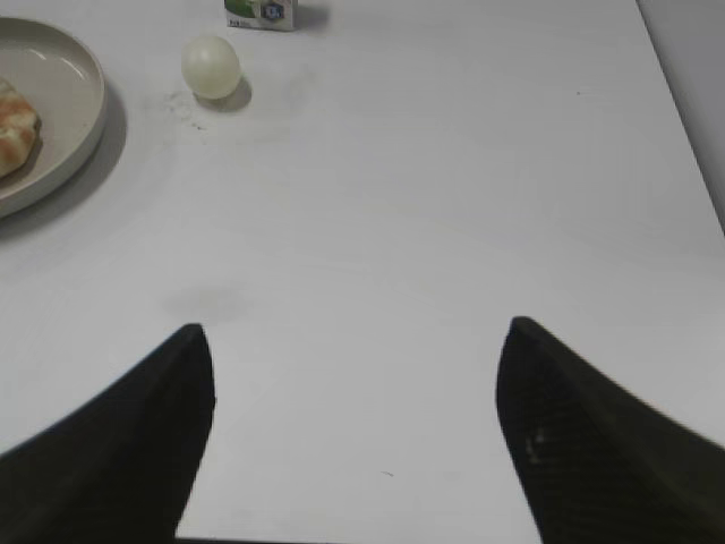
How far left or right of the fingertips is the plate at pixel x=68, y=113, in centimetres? Looks like 21.3 centimeters to the left.
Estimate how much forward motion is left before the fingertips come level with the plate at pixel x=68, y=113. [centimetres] I'd say 33.4 centimeters.
